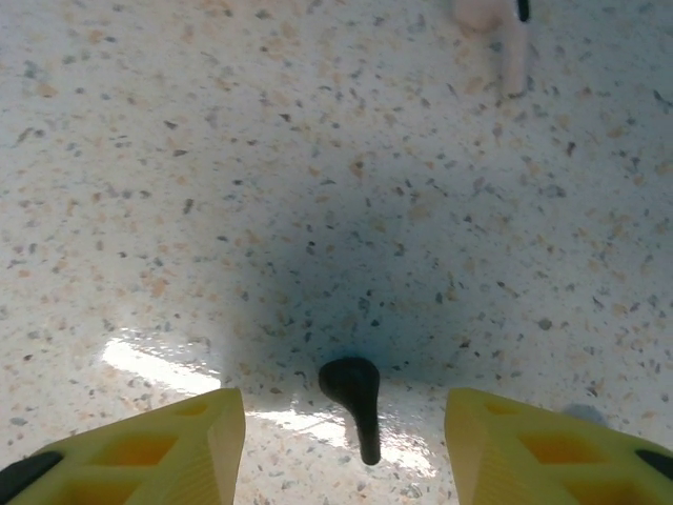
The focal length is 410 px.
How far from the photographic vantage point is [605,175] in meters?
0.110

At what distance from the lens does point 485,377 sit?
0.117 meters

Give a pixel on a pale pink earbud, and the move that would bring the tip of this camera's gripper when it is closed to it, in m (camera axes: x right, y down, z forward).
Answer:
[514,55], offset (0.042, -0.084, 0.007)

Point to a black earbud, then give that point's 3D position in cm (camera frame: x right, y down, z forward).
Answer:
(354,396), at (0.4, 3.7, 10.8)

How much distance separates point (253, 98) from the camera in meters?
0.109

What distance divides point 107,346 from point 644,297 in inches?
5.99

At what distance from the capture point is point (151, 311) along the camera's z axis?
116 mm

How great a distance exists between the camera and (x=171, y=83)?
10.9 cm

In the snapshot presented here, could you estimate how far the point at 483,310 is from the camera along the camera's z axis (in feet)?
0.376

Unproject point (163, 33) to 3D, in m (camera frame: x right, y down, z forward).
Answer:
(-0.046, -0.059, 0.107)

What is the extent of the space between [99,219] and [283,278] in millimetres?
54

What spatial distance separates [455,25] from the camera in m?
0.106

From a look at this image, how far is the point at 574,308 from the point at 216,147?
0.355 feet

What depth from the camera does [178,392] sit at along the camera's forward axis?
0.118 meters

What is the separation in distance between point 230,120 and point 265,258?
0.038m

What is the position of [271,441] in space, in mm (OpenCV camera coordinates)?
(-19, 54, 120)
